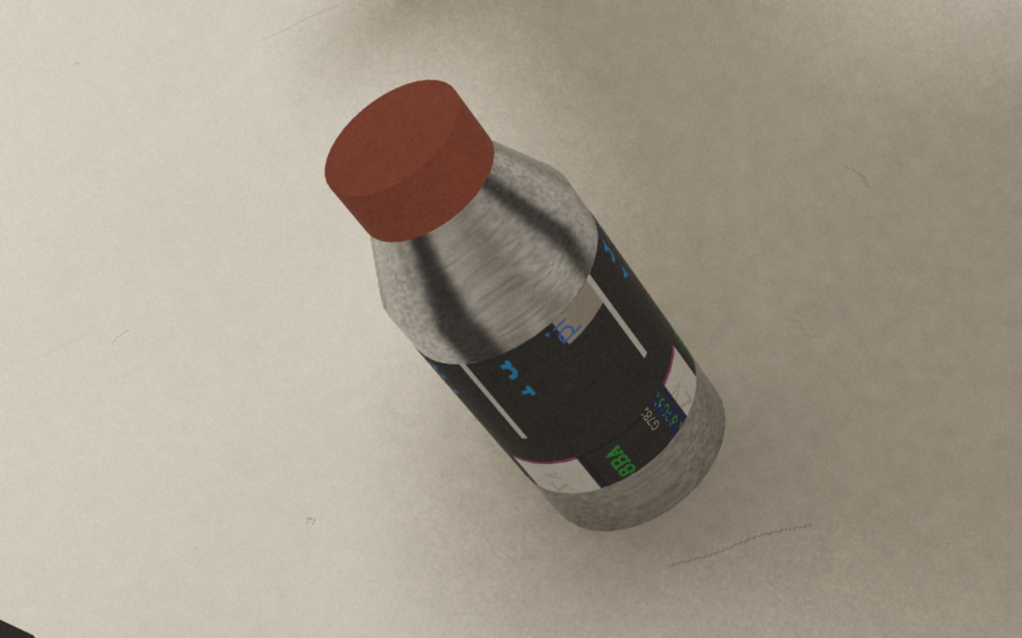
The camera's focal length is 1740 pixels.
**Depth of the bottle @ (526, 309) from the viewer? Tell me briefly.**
33.1 centimeters, roughly.

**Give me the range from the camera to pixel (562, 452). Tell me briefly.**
Depth: 35.7 centimeters.

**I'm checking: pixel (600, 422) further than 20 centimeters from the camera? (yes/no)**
yes

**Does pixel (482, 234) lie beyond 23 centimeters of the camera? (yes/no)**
yes

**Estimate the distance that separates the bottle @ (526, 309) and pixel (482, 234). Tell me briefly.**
Estimated: 1.7 centimeters.

